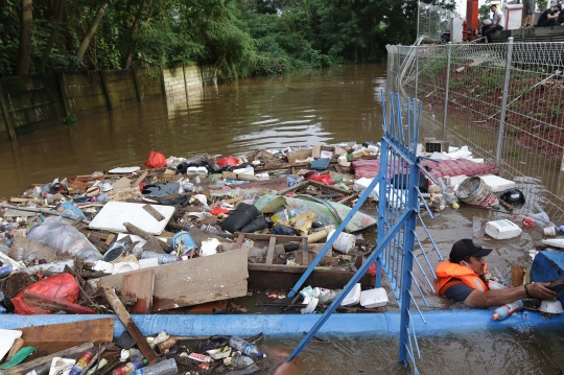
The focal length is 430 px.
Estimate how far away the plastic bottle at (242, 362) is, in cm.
335.2
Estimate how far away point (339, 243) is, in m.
5.043
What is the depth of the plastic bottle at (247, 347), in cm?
345.3
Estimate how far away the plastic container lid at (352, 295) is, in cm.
401.2
